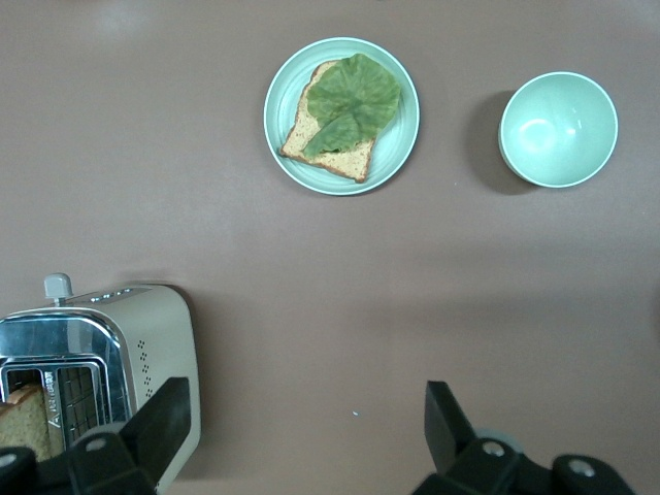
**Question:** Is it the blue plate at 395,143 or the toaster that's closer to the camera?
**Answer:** The toaster is the nearer one.

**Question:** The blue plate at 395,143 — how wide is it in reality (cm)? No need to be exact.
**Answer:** I'd estimate 20 cm.

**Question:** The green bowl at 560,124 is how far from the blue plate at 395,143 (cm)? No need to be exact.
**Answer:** roughly 21 cm

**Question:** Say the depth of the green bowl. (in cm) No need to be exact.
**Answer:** I'd say 50 cm.

